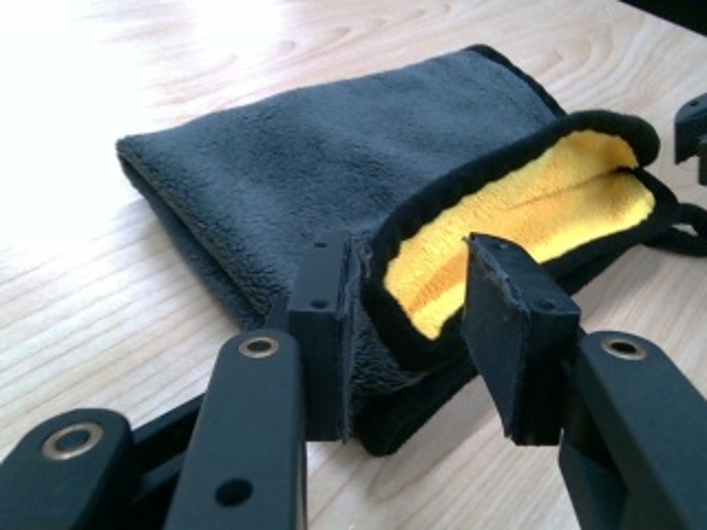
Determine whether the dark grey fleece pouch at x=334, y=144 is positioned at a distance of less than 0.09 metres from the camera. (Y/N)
N

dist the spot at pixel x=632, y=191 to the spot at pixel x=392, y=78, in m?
0.119 metres

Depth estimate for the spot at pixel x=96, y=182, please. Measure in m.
0.192 metres

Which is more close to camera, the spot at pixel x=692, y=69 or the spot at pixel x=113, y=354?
the spot at pixel x=113, y=354

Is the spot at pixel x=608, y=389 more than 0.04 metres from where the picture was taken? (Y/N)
Y

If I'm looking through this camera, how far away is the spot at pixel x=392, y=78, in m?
0.221 metres

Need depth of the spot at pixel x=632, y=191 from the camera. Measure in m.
0.207 metres

